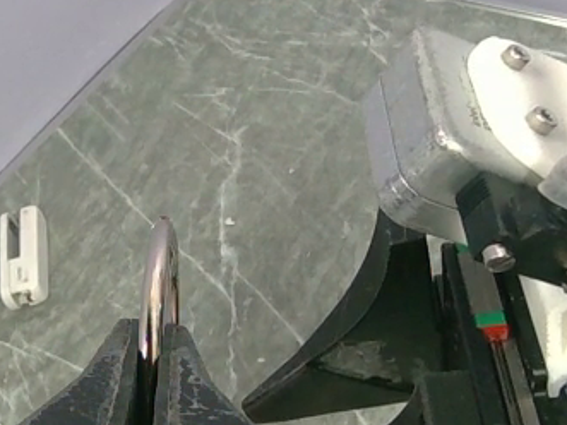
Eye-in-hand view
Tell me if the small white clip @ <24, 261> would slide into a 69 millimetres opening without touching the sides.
Yes.
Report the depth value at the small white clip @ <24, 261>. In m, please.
0.606 metres.
